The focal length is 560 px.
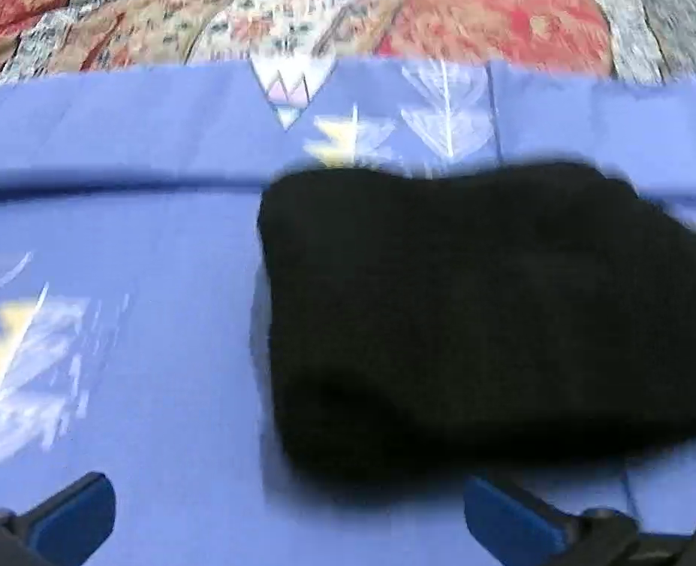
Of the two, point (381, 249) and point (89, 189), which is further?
point (89, 189)

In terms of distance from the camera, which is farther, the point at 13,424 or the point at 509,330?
the point at 13,424

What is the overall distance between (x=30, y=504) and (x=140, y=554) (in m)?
0.06

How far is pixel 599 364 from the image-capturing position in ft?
0.66

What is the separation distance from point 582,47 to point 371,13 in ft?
0.73

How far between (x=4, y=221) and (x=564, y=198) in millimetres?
431

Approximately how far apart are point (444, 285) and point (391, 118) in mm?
271

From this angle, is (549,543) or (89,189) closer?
(549,543)

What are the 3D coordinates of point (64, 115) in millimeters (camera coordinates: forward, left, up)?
(476, 268, 170)

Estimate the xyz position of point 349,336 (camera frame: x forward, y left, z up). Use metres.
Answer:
(0.194, -0.001, -0.018)

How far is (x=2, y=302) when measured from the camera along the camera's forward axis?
32.2 centimetres

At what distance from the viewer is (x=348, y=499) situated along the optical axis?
0.734 feet

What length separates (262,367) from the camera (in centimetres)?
28.3

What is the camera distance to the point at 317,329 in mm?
194

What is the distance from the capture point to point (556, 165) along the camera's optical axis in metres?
0.30

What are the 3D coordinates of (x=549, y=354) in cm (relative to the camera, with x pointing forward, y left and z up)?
(20.3, -7.7, -2.6)

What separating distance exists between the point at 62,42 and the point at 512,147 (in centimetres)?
50.6

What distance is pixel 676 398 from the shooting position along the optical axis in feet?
0.67

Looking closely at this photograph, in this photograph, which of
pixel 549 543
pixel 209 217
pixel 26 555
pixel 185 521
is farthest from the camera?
pixel 209 217

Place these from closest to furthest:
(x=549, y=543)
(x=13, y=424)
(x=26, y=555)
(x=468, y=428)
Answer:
(x=26, y=555)
(x=549, y=543)
(x=468, y=428)
(x=13, y=424)

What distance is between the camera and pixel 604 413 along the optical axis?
7.55 inches

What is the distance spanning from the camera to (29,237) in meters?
0.39

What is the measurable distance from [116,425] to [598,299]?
0.23 metres
